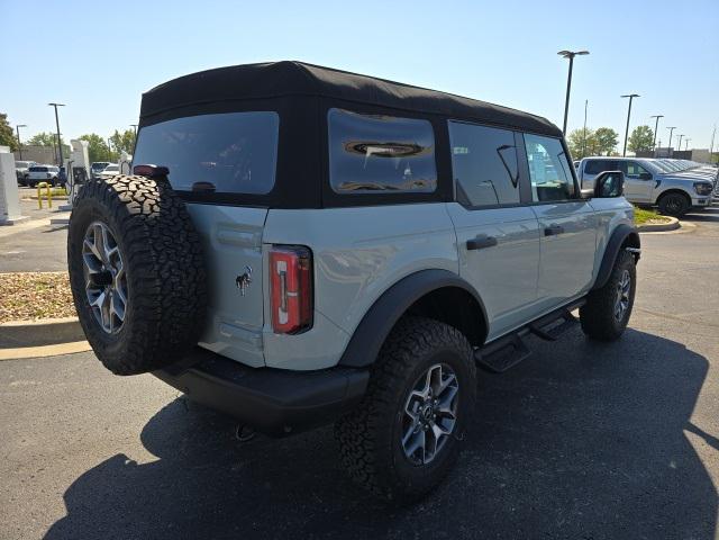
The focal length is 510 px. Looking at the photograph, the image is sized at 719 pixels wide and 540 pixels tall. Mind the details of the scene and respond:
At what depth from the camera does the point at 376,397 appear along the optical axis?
7.65 ft

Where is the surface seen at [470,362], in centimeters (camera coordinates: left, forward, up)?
(-60, 279, -50)

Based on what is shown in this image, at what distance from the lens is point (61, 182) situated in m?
36.1

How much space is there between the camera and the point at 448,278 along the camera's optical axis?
2.62m

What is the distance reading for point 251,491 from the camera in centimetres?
270

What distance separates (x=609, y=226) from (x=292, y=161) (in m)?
3.52

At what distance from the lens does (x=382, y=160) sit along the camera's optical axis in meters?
2.52

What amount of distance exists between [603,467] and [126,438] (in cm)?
285

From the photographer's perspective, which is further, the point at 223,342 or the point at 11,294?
the point at 11,294

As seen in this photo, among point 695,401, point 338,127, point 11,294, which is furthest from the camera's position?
point 11,294

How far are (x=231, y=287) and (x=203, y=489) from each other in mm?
1193

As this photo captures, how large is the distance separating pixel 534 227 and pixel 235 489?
8.02 ft

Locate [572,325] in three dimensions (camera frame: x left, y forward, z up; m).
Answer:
(-1.70, 4.11, -0.45)

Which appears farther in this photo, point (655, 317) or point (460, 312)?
point (655, 317)

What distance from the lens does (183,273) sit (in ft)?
7.16

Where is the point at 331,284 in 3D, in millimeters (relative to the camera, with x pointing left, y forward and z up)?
(115, 2143, -59)

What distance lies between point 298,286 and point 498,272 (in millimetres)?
1536

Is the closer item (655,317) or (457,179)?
(457,179)

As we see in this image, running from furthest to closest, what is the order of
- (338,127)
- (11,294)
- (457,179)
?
(11,294) → (457,179) → (338,127)

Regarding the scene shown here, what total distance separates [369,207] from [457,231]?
0.67 m

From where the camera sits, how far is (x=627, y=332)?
5.32 metres

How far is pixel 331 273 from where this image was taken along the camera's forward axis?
7.00 ft

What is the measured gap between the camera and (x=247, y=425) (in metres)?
2.22
